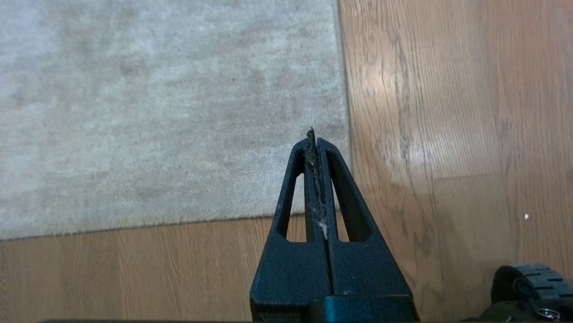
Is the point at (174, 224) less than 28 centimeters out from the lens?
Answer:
No.
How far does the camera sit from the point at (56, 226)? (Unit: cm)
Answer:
63.7 centimeters.
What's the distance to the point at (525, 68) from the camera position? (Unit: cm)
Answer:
56.5 centimeters.
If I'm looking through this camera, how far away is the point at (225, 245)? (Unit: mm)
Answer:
604 millimeters.
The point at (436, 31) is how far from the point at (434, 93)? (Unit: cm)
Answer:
12.2 centimeters.
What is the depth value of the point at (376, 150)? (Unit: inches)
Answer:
23.0 inches.
